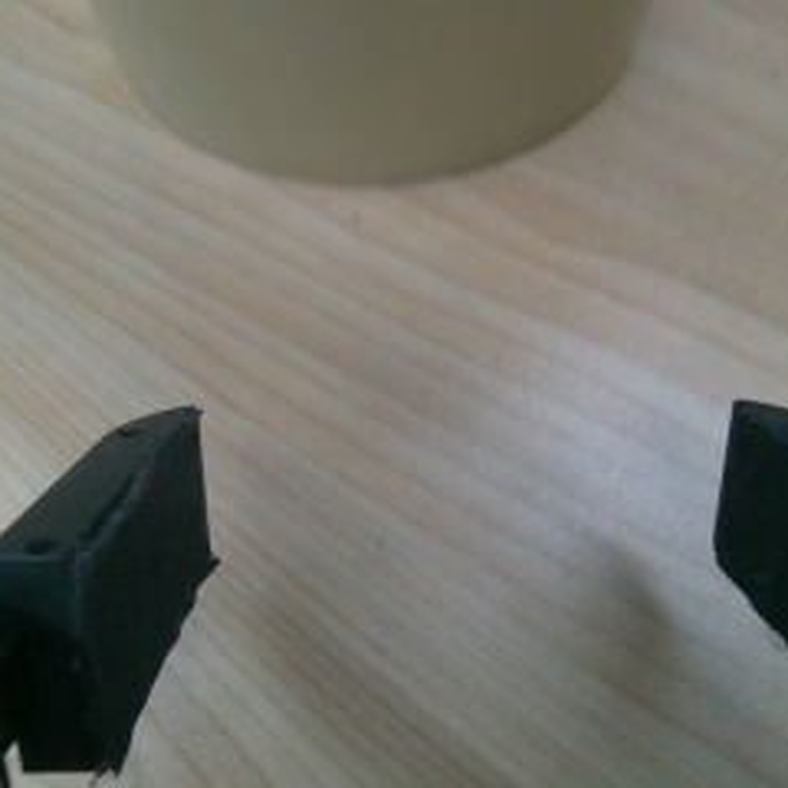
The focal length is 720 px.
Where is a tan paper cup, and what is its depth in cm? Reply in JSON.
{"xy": [323, 90], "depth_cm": 13.1}
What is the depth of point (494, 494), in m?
0.12
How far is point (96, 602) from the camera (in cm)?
6.5
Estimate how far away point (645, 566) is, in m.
0.12
